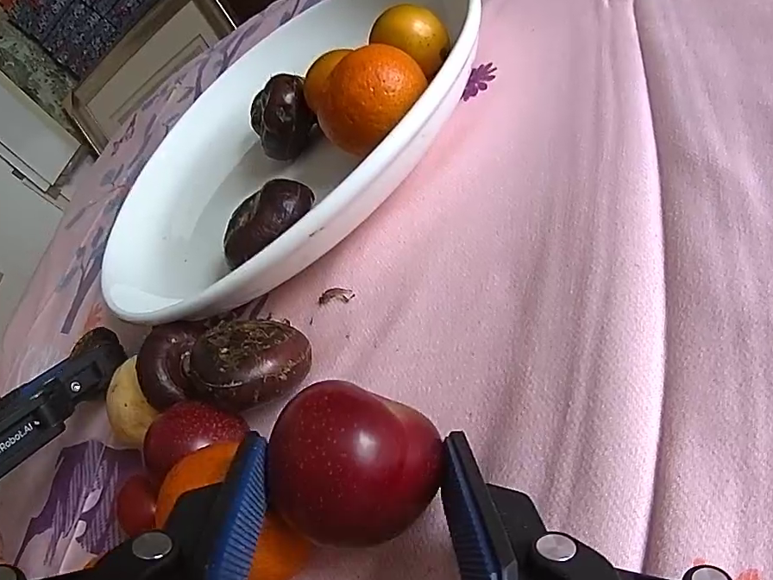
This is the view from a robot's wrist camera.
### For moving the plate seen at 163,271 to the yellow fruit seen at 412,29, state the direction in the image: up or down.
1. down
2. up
2

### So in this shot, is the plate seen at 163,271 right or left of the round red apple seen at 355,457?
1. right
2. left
2

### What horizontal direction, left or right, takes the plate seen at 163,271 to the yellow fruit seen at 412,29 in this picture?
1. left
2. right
2

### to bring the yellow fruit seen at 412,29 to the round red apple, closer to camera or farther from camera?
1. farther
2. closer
2

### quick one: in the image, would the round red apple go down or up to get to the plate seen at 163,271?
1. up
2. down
1

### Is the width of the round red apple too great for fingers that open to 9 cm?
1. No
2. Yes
1

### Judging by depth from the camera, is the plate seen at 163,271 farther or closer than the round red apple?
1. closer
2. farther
2

